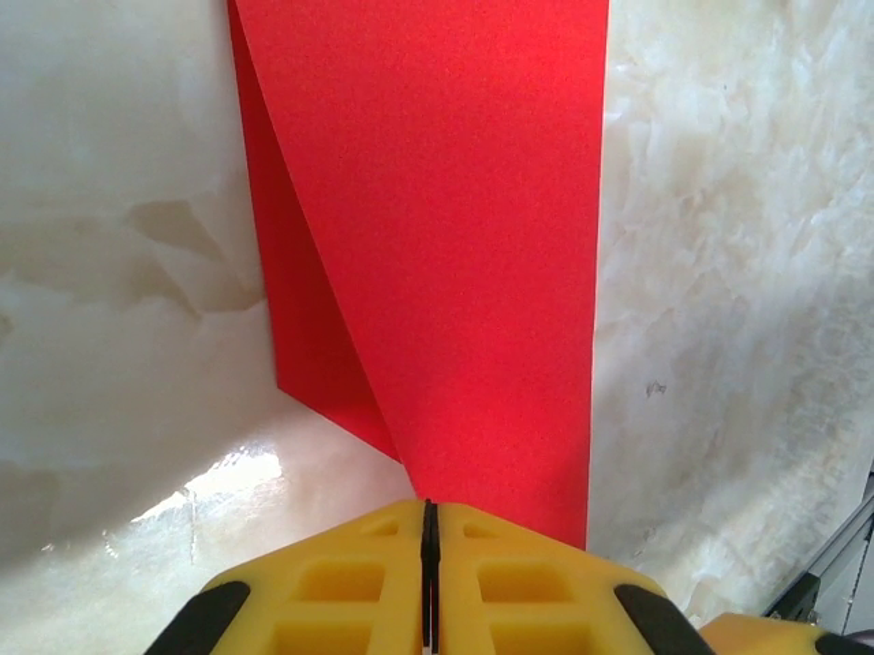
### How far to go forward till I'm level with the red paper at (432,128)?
Roughly 5.1 centimetres.

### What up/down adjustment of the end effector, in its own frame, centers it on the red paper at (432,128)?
6.1 centimetres up.

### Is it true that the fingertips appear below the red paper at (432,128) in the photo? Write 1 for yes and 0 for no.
1.

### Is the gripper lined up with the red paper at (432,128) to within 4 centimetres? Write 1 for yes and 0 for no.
0

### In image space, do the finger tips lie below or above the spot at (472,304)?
Below.

